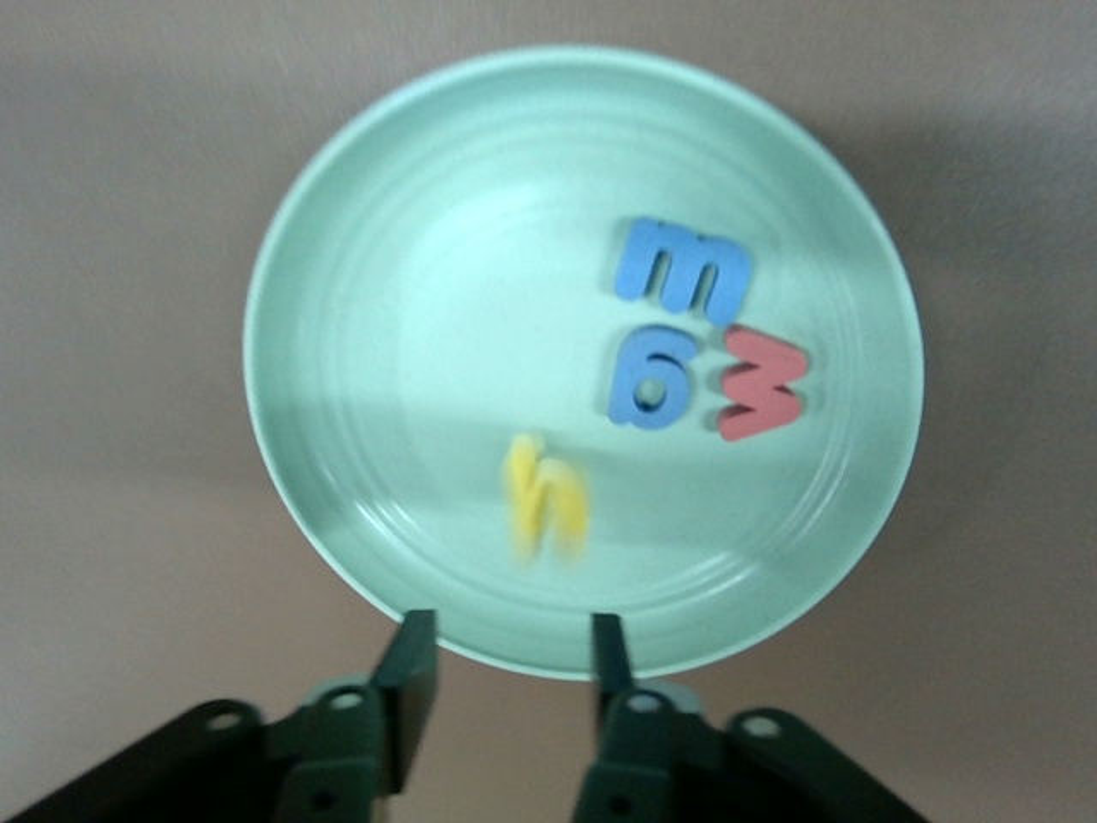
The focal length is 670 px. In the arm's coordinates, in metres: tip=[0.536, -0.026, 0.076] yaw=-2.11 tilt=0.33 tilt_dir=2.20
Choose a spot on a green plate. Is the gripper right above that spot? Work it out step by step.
Green plate: pixel (436, 312)
Going straight down, the gripper lands at: (553, 510)
Gap right in the image ≈ -0.036 m
Gap up in the image ≈ 0.072 m
Image right, in the arm's axes = (cos(yaw), sin(yaw)) = (cos(-2.11), sin(-2.11)) = (-0.513, -0.858)
Image up, in the arm's axes = (-sin(yaw), cos(yaw)) = (0.858, -0.513)
Move = gap right × image right + gap up × image up = -0.036 × (-0.513, -0.858) + 0.072 × (0.858, -0.513) = (0.080, -0.006) m
New position = tip + move = (0.536, -0.026) + (0.080, -0.006) = (0.616, -0.032) m
Length of the move = √(0.080² + (-0.006)²) = 0.080 m
Lined up (within 0.02 m)? 0.080 ≥ 0.02, so no
